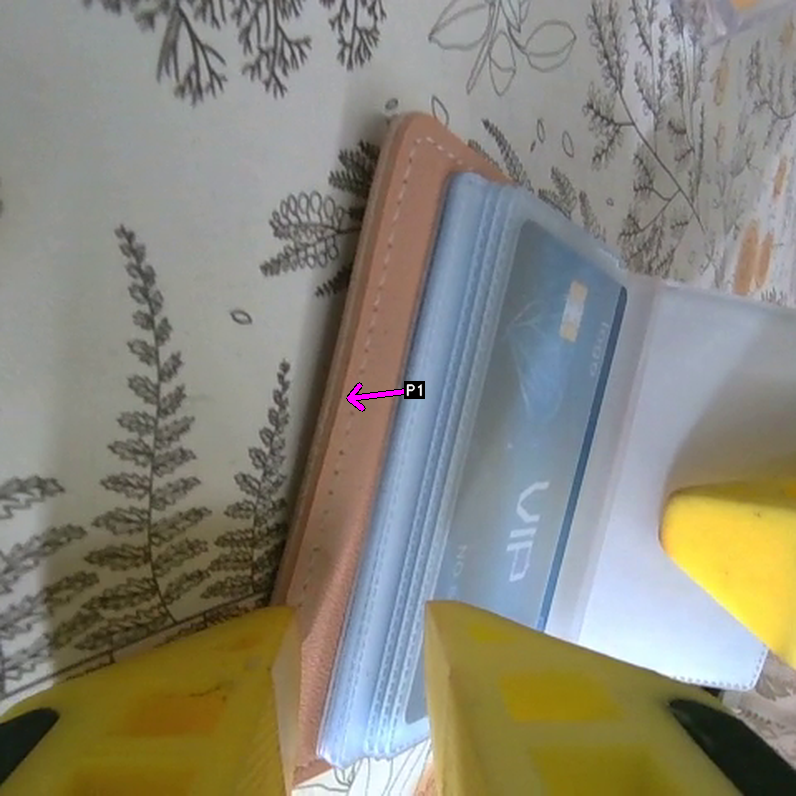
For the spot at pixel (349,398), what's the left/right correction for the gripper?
left by 0.2 cm
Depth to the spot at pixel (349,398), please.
9.0 cm
